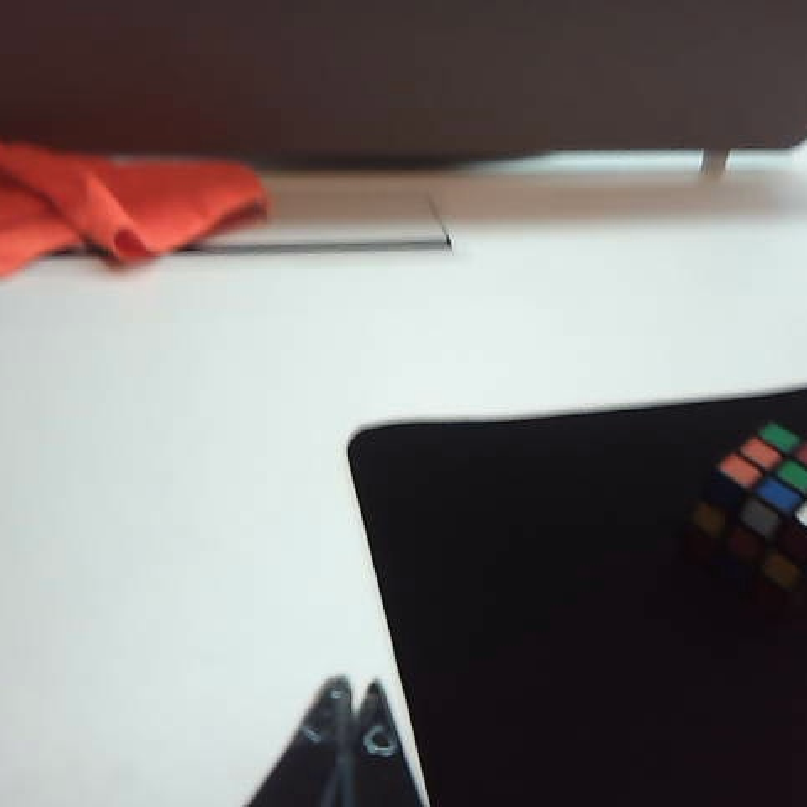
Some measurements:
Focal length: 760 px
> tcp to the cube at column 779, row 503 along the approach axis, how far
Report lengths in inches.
Close to 8.7 in.
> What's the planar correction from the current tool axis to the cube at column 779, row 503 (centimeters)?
You'd move 16.6 cm right and 12.9 cm down.
